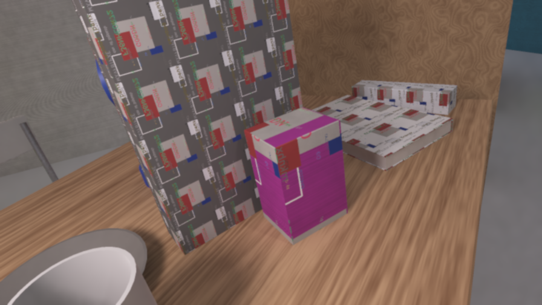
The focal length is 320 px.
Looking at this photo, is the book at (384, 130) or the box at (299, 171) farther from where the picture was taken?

the book

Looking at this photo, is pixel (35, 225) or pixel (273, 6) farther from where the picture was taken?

pixel (35, 225)

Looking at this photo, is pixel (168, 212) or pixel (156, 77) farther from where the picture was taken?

pixel (168, 212)

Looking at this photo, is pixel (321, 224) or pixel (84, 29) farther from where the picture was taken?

pixel (321, 224)

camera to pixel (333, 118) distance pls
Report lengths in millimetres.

326 millimeters

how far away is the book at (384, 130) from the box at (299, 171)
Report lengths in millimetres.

239 millimeters

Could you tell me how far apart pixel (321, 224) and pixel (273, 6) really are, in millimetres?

240 millimeters

